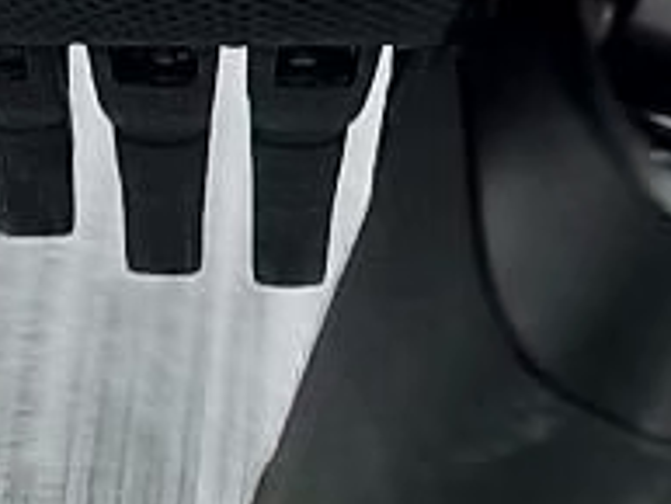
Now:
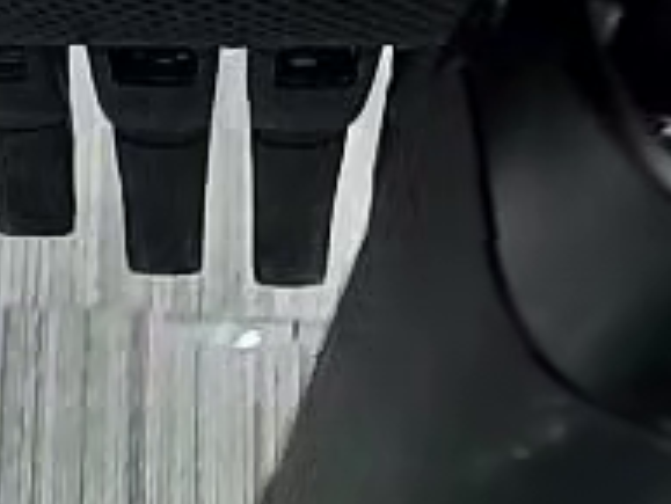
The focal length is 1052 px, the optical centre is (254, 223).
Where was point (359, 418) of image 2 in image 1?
on the gripper
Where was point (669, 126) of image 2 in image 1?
on the gripper
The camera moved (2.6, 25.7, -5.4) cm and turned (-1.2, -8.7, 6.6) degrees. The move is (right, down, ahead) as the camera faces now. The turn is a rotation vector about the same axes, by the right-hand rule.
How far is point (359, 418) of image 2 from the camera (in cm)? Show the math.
Match in image 1: it moves with the camera, so can't triangulate
Depth by eye: about 7.7 cm
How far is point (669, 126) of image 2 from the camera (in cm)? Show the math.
Match in image 1: it moves with the camera, so can't triangulate
Depth by eye: about 6.4 cm
